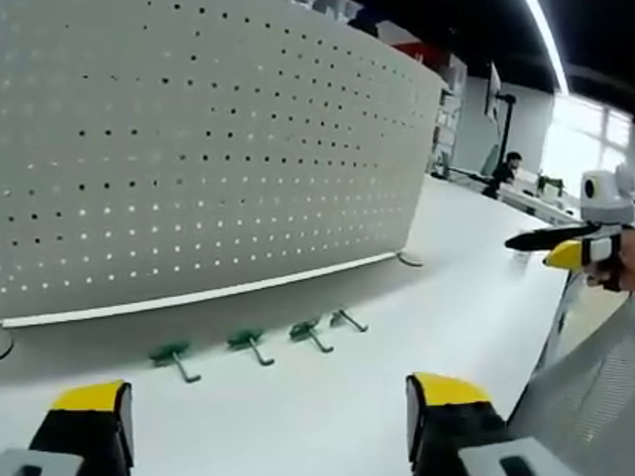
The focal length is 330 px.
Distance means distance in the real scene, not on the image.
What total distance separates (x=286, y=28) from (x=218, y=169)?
18.3 centimetres

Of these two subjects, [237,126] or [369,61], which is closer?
[237,126]

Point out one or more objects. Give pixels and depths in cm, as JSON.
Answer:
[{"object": "white pegboard", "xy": [185, 133], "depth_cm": 29.2}]

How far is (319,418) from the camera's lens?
0.260 meters

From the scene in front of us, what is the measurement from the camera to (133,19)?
207mm

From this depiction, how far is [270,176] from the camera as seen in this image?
0.381 m

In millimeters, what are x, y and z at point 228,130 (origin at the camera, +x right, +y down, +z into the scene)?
(-92, -114, 322)

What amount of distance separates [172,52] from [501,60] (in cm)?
559.5

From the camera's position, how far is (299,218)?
0.440m

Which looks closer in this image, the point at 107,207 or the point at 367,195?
the point at 107,207

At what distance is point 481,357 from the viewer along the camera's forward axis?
1.257ft

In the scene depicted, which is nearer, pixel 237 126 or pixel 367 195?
pixel 237 126

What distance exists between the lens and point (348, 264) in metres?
0.561

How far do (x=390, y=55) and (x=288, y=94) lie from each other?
204 mm

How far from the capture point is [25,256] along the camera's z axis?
0.717ft

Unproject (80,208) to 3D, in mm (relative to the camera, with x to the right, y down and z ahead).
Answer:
(-223, -27, 246)

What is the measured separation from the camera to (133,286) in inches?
12.48

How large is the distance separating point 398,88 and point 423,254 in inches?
14.63
